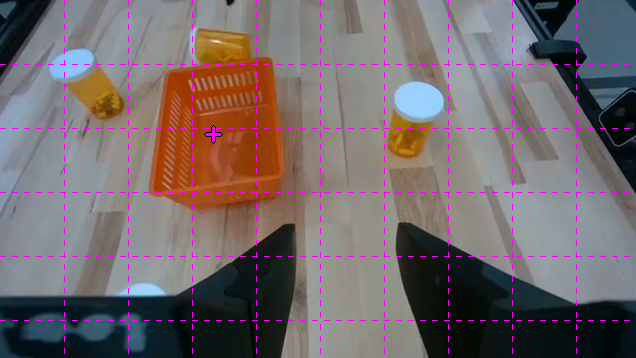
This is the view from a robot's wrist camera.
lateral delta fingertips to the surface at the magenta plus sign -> 130 millimeters to the left
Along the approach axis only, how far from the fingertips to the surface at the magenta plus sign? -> around 259 millimeters
